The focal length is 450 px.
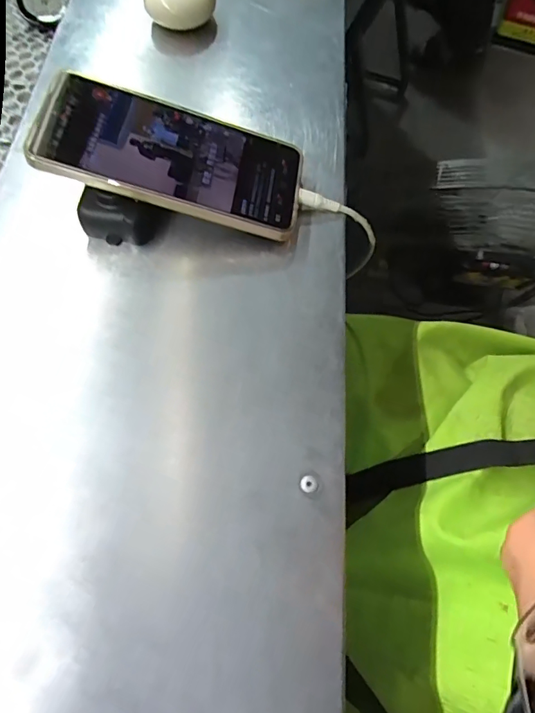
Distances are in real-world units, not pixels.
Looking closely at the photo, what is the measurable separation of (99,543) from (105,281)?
0.155 m

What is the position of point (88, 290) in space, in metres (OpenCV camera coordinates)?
(-0.114, -0.042, 0.288)

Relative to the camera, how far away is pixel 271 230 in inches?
11.41

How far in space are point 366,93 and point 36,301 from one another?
1.469m

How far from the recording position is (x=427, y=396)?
15.36 inches

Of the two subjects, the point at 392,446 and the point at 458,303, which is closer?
the point at 392,446

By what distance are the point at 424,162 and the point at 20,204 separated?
150.6cm

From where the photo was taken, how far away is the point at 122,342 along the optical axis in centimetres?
27.4

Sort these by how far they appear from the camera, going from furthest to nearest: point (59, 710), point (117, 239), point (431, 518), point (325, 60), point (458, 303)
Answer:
point (458, 303), point (325, 60), point (431, 518), point (117, 239), point (59, 710)

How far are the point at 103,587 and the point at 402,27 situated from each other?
5.586 ft

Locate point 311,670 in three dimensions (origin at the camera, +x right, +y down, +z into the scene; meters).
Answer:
(0.020, 0.146, 0.210)

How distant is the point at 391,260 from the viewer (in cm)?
85.3

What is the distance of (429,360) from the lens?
0.414 meters

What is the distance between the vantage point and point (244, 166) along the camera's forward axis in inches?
11.81

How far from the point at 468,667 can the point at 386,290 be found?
76.5 centimetres

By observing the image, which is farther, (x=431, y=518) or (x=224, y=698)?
(x=431, y=518)

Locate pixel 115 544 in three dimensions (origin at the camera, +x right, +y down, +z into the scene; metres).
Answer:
(-0.077, 0.096, 0.230)

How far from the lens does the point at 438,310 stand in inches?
40.20

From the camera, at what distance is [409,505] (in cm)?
36.0

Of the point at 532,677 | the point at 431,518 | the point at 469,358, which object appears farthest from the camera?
the point at 469,358

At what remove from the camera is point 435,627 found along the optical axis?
1.062 ft

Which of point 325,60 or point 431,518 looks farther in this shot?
point 325,60

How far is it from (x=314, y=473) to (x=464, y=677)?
18.6 centimetres
